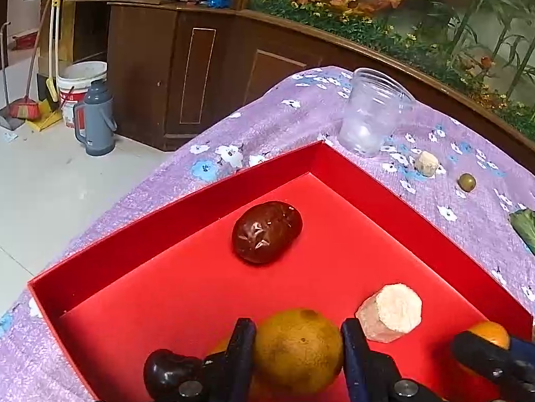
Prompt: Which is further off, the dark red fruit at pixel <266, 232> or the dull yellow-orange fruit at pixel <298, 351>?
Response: The more distant is the dark red fruit.

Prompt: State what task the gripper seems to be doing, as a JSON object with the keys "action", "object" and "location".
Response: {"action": "picking up or placing", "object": "yellow-orange round fruit", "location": "red tray"}

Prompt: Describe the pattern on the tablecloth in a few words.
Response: White and blue flowers on light purple

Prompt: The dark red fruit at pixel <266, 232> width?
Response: I'd estimate 4.6 cm.

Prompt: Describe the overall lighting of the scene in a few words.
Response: Bright, fairly even indoor lighting

